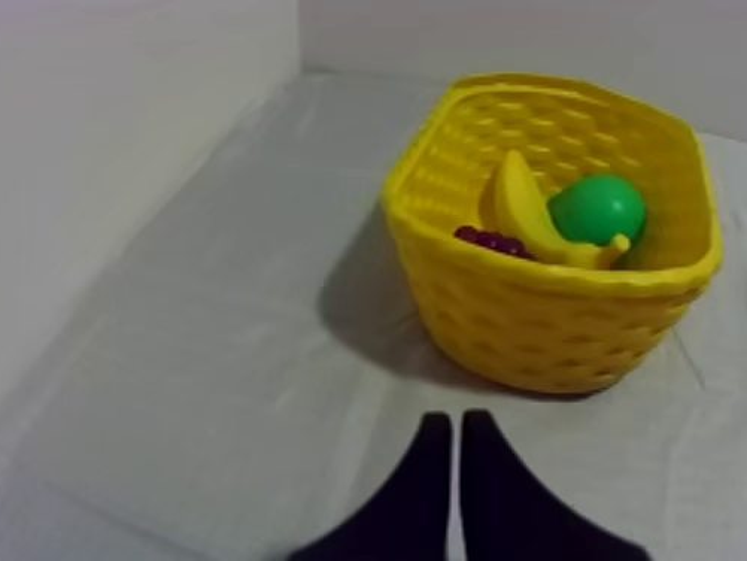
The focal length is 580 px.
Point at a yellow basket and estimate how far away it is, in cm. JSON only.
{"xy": [549, 327], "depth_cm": 30.1}
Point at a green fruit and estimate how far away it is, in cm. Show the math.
Pixel: (597, 209)
Edge pixels: (549, 210), (644, 210)
Size in the image = 644 - 549 = 95 px
Actual size ≈ 7.4 cm
Distance = focal length * actual size / size in the image = 580 * 7.4 / 95 = 45.2 cm
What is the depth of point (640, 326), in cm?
30.1
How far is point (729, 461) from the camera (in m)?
0.32
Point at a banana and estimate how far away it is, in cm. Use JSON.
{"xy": [521, 205], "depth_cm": 42.9}
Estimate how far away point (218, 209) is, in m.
0.50
